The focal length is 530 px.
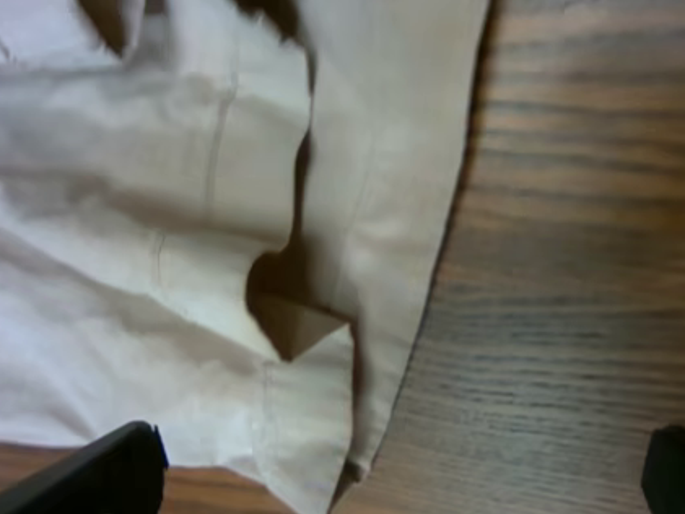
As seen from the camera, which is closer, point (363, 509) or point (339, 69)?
point (339, 69)

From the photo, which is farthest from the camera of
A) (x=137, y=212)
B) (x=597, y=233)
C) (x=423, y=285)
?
(x=137, y=212)

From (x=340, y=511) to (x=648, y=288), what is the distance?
0.140m

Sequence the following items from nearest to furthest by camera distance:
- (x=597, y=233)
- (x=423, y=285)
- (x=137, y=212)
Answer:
(x=597, y=233), (x=423, y=285), (x=137, y=212)

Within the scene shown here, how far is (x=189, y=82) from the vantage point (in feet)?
0.546

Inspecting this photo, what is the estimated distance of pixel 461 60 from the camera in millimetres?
134

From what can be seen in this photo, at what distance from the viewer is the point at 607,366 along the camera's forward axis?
0.459 feet

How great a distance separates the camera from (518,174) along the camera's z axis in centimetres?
13.6

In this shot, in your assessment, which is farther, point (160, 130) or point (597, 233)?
point (160, 130)

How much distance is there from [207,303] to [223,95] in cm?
6.3

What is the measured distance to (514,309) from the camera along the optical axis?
0.147 metres

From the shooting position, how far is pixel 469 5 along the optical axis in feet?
0.423

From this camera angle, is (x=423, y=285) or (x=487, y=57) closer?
(x=487, y=57)

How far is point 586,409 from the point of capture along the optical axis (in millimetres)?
146

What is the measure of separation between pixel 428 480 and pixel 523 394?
0.050 m

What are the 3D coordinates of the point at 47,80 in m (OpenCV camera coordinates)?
(-0.096, -0.058, 0.185)

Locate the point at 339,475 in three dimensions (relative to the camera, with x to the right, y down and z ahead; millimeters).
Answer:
(-1, 77, 188)

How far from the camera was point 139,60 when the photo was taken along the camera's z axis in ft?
0.552

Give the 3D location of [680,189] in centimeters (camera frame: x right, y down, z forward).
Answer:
(8.2, -1.6, 11.9)

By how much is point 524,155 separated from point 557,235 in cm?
2.3

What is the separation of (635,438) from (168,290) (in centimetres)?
14.6

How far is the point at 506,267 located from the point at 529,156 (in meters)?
0.031

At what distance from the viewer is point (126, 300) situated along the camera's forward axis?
20.0 centimetres
